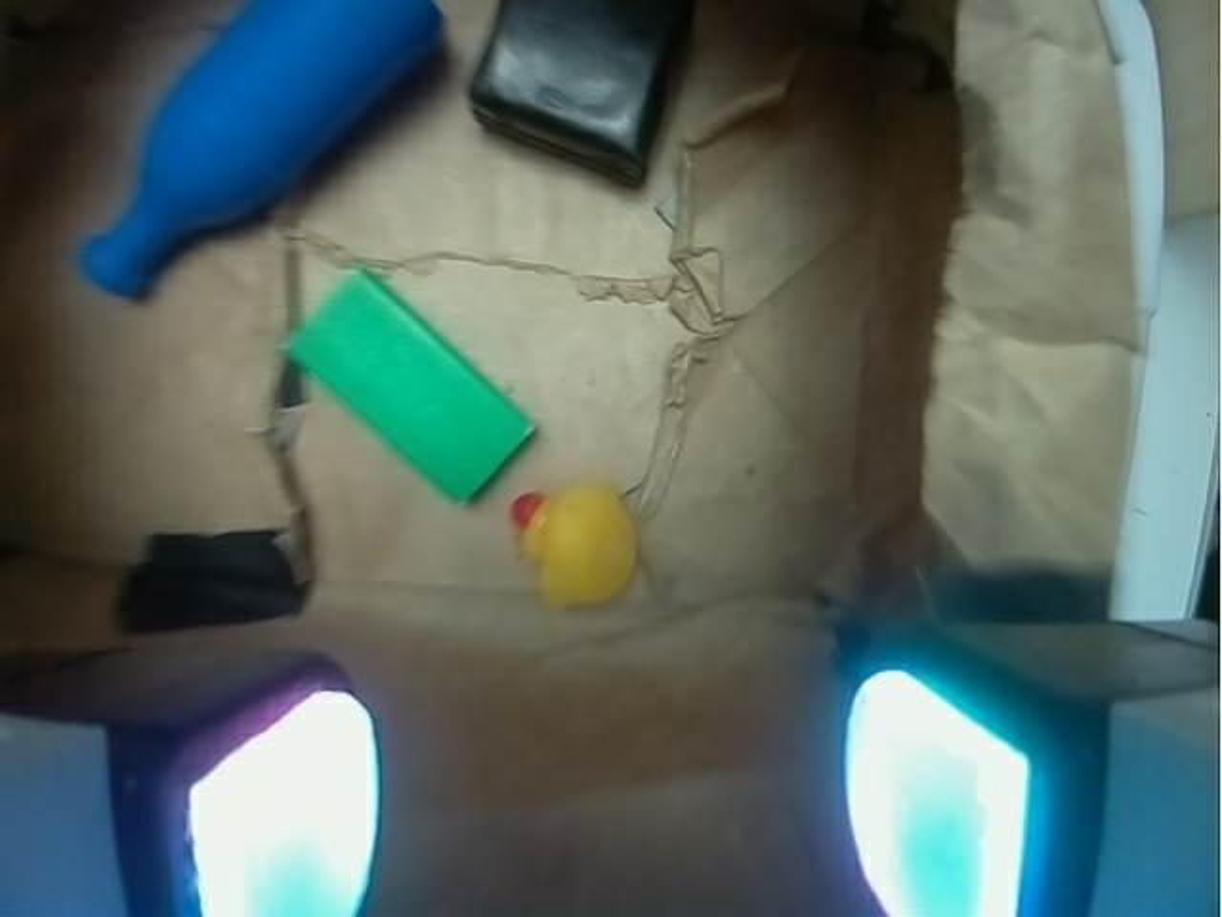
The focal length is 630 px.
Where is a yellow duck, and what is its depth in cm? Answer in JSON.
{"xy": [579, 543], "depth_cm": 15.9}
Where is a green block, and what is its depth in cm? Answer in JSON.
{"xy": [409, 384], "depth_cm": 16.2}
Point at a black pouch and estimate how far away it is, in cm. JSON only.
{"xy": [579, 75], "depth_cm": 14.4}
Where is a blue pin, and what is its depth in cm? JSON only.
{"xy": [258, 125], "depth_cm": 13.9}
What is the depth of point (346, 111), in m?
0.15
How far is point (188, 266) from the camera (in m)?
0.17
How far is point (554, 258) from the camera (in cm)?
17.2
